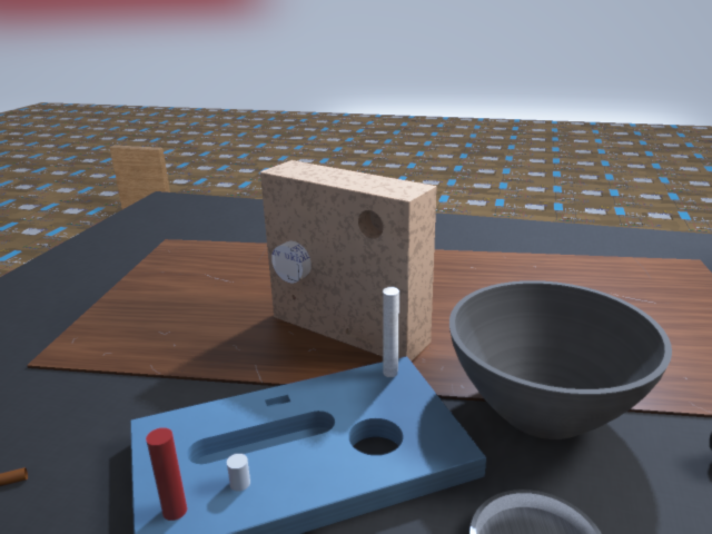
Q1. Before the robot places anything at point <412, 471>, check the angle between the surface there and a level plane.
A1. 1 deg

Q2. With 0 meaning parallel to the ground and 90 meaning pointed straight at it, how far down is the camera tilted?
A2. 26 deg

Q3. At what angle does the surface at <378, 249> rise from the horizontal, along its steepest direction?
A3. 90 deg

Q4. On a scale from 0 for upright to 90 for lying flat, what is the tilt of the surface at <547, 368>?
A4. 40 deg

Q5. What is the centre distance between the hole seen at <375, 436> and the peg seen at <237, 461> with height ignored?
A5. 3in

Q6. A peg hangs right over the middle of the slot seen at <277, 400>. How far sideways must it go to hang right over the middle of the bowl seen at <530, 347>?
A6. 7in

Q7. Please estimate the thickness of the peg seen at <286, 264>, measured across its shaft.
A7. 1in

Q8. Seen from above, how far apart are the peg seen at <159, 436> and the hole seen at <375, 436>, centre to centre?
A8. 4in

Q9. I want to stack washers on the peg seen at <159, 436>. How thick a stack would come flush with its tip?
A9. 2in

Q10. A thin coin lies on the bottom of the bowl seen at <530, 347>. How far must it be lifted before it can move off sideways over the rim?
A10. 2in

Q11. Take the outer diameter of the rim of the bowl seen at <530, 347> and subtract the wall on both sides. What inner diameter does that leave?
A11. 5in

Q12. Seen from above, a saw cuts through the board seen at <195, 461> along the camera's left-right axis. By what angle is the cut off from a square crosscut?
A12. 71 deg

